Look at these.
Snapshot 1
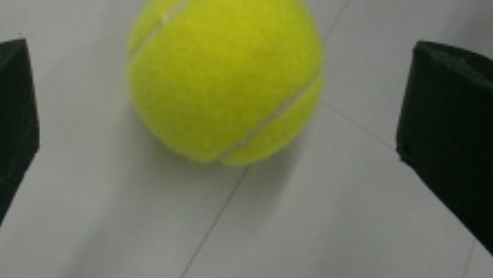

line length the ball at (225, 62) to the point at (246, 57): 6 mm
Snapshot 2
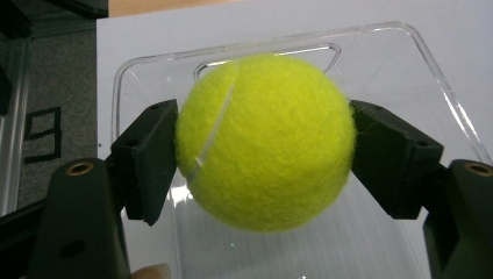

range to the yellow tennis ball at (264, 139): 78 mm
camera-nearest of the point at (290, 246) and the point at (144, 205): The point at (144, 205)
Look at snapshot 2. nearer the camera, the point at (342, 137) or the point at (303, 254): The point at (342, 137)
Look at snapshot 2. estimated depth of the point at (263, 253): 160 mm
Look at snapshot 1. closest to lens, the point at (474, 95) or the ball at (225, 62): The point at (474, 95)
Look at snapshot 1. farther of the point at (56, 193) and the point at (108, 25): The point at (108, 25)
